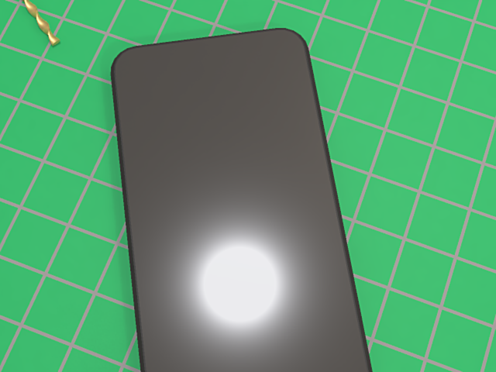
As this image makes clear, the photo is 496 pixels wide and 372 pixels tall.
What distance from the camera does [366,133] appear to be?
271 millimetres

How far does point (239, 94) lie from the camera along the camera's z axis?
266 mm

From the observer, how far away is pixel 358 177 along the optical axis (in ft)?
0.87

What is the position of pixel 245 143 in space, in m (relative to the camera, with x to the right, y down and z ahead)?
(-0.001, -0.015, 0.260)

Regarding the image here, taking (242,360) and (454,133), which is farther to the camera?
(454,133)

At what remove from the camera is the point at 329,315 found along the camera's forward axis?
0.24 metres

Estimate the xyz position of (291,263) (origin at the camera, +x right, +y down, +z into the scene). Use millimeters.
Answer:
(14, 25, 247)

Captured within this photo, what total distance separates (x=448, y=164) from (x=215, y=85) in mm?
87

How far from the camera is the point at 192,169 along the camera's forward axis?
257 millimetres

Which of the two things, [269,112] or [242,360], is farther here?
[269,112]

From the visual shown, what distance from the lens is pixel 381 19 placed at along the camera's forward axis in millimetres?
286

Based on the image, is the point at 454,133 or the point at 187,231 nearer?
the point at 187,231

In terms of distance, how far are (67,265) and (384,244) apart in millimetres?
108

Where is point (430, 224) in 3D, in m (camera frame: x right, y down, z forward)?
(0.063, 0.013, 0.260)

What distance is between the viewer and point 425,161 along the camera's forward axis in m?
0.27

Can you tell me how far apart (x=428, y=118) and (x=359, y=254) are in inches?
2.28

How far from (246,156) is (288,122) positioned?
19 millimetres

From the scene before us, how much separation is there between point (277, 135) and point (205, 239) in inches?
1.75

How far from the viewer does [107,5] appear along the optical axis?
0.29 metres

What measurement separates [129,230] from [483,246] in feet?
0.39

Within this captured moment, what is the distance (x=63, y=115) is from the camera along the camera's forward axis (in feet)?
0.89
